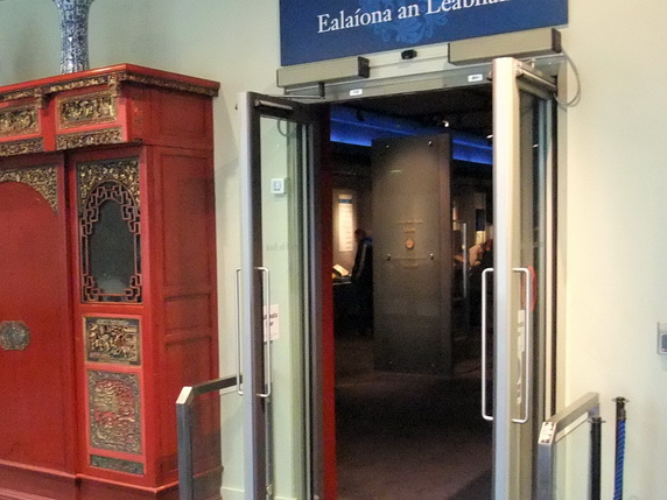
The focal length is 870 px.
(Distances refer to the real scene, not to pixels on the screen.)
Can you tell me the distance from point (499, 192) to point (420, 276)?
5.81m

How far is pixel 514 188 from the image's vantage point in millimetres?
3362

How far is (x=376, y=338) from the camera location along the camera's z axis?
9489mm

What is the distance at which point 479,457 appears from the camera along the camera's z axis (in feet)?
19.5

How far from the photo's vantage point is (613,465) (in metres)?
3.71

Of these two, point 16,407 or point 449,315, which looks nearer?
point 16,407

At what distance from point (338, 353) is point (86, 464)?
21.8 feet

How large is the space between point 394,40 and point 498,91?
0.99 m

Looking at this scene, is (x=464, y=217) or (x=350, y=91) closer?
(x=350, y=91)

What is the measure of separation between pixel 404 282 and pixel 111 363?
5138 millimetres

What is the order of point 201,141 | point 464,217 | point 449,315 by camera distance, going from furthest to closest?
point 464,217 > point 449,315 > point 201,141

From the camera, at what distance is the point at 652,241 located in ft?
12.2

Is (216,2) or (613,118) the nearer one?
(613,118)

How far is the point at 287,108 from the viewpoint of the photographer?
4247 mm

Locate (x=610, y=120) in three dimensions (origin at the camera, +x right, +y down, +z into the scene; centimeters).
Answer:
(113, -53, 381)

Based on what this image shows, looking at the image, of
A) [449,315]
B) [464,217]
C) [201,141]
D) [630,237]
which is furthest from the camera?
[464,217]

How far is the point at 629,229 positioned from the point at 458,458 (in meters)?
2.62

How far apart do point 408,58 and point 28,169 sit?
84.2 inches

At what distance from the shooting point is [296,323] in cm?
449

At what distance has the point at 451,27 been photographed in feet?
13.4

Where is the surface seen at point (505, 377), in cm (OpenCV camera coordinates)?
(64, 48, 336)

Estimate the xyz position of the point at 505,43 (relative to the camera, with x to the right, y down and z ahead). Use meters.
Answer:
(0.70, -0.84, 3.76)

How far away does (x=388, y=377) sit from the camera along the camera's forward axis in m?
9.13
